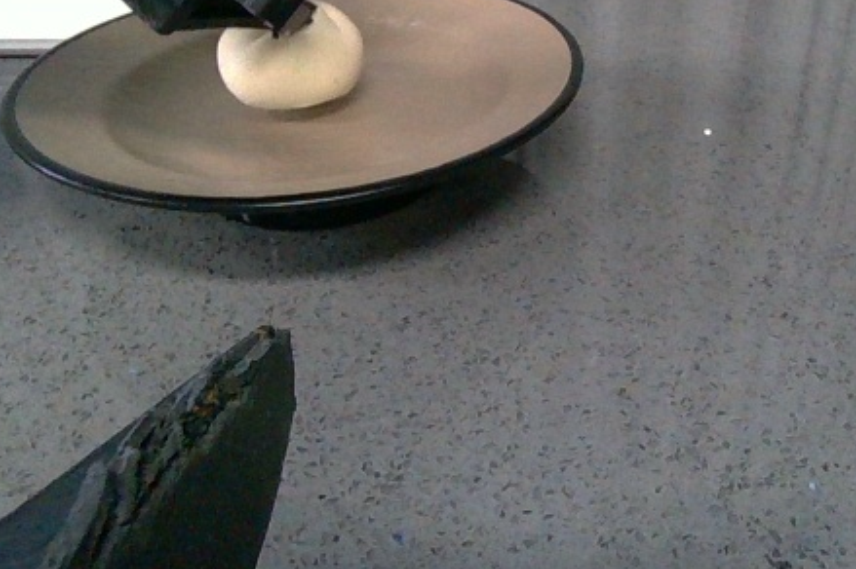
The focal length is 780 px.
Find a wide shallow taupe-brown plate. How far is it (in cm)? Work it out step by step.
Pixel: (125, 113)
Opposite edges: (16, 151), (578, 50)
Apparent span = √((578 − 16)² + (151 − 50)²) = 571 px
True span ≈ 21.2 cm
Distance from the camera = focal length × true span ÷ apparent span = 780 × 21.2 ÷ 571 = 29.0 cm
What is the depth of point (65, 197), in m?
0.315
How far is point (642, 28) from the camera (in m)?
0.496
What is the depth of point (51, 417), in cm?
21.8
